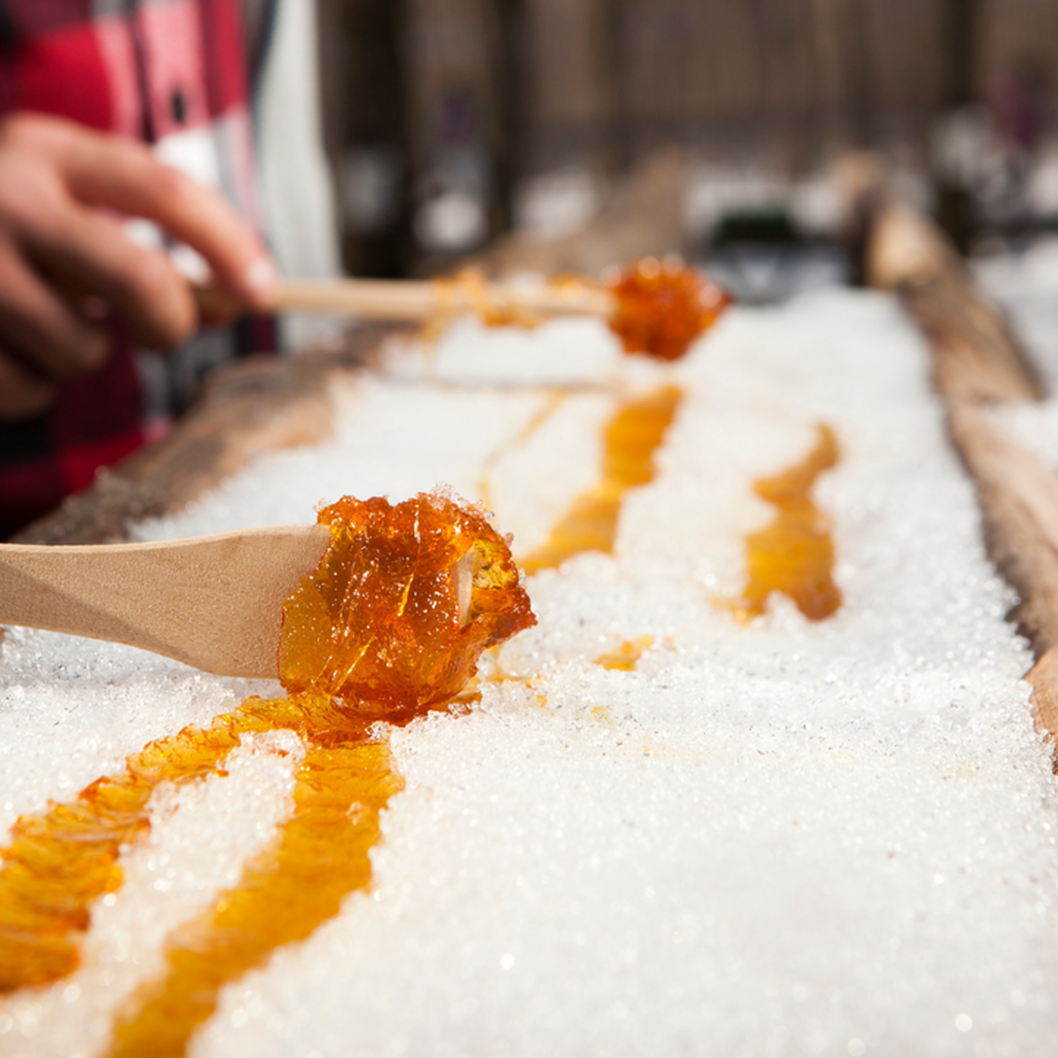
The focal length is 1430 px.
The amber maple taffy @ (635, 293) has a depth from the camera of 0.456 m.
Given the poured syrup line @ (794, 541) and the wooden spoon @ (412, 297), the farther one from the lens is the wooden spoon.
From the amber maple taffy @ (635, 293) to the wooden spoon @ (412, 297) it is 0.072 m.
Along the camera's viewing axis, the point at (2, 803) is 0.262 m out.
